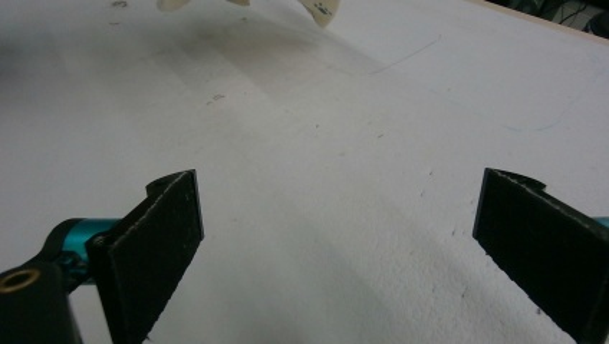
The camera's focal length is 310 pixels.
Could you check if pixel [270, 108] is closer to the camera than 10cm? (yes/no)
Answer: no
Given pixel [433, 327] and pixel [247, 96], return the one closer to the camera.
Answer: Out of pixel [433, 327] and pixel [247, 96], closest to the camera is pixel [433, 327].
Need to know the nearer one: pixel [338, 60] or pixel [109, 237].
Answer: Comparing pixel [338, 60] and pixel [109, 237], the smaller distance from the camera belongs to pixel [109, 237].
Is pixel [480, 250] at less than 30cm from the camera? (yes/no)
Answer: yes
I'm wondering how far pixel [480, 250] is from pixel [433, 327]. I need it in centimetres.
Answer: In the real scene, pixel [433, 327] and pixel [480, 250] are separated by 5.0cm, point to point.
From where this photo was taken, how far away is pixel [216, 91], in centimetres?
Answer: Pixel [216, 91] appears at a camera distance of 24.9cm.
